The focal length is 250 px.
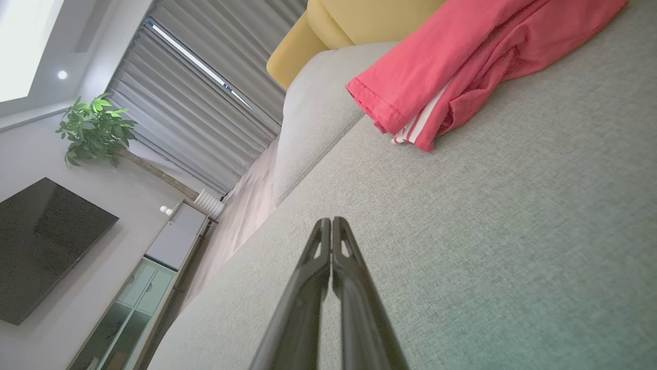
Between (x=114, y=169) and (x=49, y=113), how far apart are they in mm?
926

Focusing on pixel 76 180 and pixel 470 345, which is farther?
pixel 76 180

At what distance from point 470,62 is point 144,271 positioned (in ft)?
8.480

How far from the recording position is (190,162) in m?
3.782

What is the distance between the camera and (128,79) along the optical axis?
3.158 metres

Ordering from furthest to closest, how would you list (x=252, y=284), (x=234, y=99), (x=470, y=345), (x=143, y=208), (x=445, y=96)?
(x=234, y=99)
(x=143, y=208)
(x=252, y=284)
(x=445, y=96)
(x=470, y=345)

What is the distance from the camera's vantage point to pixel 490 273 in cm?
13.5

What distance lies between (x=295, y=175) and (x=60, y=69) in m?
3.828

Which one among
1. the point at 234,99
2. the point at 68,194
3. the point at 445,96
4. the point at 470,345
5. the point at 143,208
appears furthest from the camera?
the point at 234,99

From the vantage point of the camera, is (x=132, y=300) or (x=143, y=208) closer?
(x=132, y=300)

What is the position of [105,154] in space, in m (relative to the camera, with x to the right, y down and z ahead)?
(-2.525, -0.575, 2.778)

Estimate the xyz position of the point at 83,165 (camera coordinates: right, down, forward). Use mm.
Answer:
(-2690, -434, 2678)

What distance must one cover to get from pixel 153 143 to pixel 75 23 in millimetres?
1526

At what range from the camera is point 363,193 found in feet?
0.839

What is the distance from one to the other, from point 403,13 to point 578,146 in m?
0.614

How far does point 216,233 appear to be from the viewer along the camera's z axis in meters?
2.847

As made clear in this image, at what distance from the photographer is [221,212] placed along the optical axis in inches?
132.42

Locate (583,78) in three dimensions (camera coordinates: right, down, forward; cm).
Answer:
(16.4, -8.1, 15.4)

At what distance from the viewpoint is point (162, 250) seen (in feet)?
7.607

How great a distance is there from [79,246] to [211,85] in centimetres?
236.4

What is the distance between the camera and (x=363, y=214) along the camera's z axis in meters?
0.237

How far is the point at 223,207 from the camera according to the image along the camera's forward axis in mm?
3441

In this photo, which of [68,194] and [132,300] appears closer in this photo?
[132,300]
